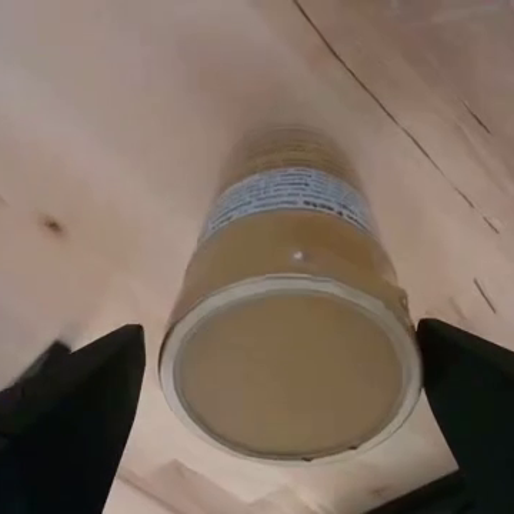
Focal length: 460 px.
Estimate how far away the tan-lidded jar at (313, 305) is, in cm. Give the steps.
Actual span ~ 5.9 cm
Opposite edges: (188, 264), (413, 339)
Apparent span = sqrt((413 - 188)**2 + (339 - 264)**2) = 237 px
Depth = focal length * actual span / apparent span = 460 * 5.9 / 237 = 11.5 cm
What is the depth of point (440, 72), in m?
0.169
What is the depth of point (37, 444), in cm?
6.2
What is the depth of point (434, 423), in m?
0.265
